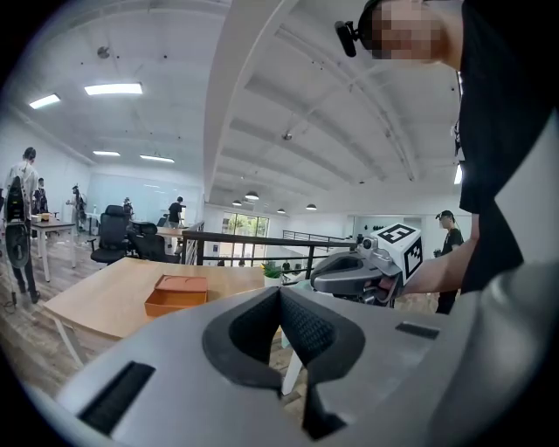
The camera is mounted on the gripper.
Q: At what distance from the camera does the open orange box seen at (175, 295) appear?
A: 46.0 cm
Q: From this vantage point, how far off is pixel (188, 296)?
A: 48.3 cm
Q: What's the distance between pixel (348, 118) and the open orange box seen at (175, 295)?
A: 387.5 cm
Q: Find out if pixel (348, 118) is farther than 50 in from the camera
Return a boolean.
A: True
